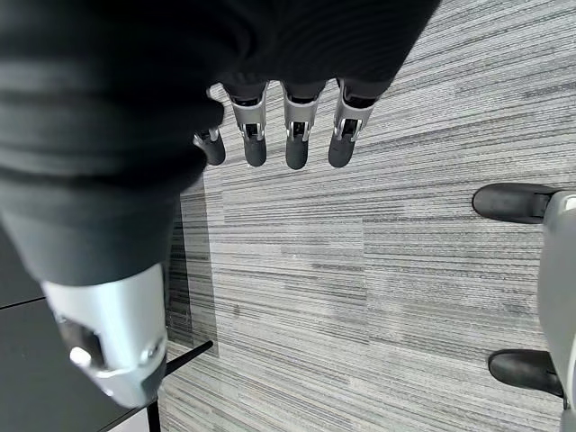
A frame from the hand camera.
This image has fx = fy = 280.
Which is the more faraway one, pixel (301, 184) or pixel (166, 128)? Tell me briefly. Pixel (301, 184), I'd say.
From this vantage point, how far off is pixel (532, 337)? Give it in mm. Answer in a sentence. The depth is 486 mm.
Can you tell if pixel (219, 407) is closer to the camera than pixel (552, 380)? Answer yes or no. No
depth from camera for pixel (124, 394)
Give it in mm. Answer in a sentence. It's about 81 mm away.
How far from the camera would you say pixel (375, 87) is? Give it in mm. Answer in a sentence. That's 104 mm.
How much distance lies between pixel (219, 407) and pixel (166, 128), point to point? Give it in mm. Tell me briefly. Approximately 1184 mm.
